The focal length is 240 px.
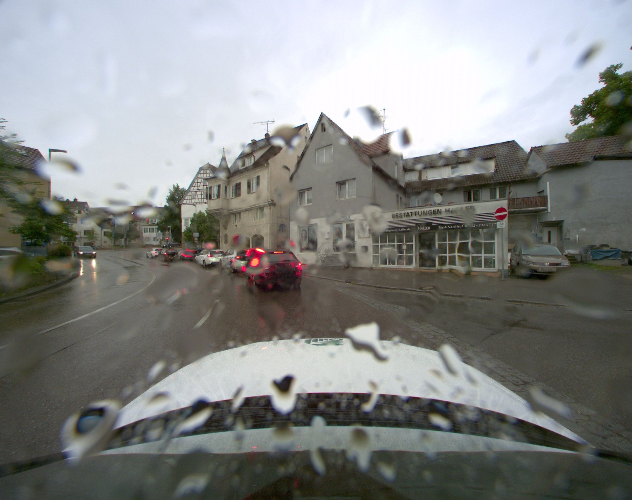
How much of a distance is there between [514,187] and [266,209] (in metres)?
21.7

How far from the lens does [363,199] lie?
1615cm

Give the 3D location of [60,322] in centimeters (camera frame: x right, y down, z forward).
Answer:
(-592, 165, 539)

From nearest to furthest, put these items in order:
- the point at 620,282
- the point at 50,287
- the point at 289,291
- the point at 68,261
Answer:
the point at 289,291 → the point at 620,282 → the point at 50,287 → the point at 68,261

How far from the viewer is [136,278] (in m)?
13.0

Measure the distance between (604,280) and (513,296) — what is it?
23.5ft

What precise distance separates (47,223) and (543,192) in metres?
32.4

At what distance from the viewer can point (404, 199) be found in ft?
75.4

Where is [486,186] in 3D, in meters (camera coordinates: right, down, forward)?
(14.55, -5.36, 20.76)

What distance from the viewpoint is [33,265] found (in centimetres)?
1043

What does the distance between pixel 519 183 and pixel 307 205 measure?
58.3ft

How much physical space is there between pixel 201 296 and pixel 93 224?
81.8 metres

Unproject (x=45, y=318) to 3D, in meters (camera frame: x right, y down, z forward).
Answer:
(-6.73, 1.70, 5.79)

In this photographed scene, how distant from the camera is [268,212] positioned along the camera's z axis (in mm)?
22390

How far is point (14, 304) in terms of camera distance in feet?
30.0

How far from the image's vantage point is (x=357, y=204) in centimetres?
1646

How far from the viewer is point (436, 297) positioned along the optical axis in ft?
23.4

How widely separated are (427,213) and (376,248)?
3722 millimetres

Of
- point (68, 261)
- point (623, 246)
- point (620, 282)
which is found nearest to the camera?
point (620, 282)

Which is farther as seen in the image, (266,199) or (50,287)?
(266,199)

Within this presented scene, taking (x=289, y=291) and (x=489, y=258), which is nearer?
(x=289, y=291)

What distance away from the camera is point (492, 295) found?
7258 millimetres

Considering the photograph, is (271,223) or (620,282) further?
(271,223)
